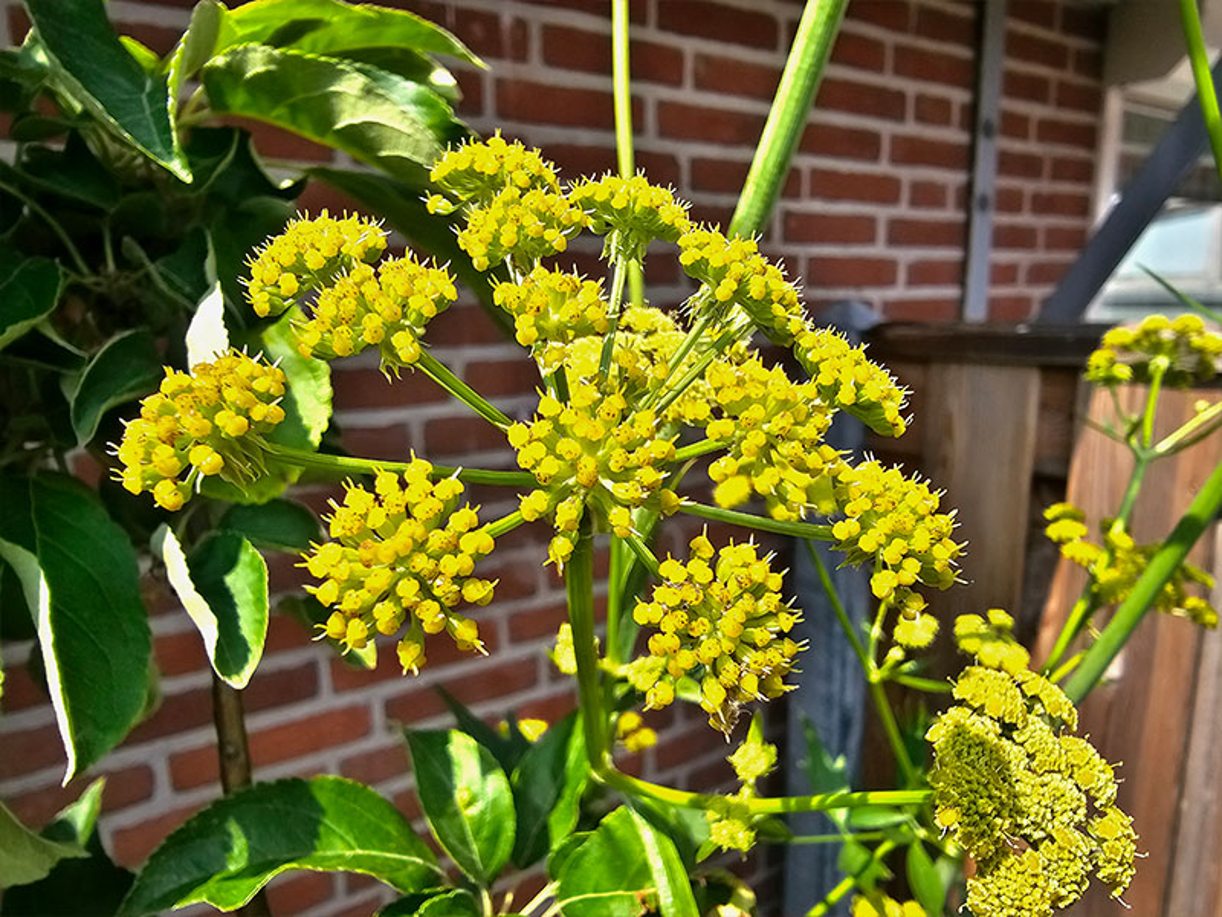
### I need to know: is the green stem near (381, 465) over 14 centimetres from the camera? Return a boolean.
true

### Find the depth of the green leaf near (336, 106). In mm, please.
approx. 353 millimetres

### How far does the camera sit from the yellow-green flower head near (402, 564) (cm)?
approx. 24.3 centimetres

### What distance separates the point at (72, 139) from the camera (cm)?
approx. 36.8 centimetres

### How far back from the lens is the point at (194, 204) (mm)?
approx. 387 millimetres

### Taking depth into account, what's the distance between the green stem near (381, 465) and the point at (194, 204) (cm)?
approx. 17.5 centimetres

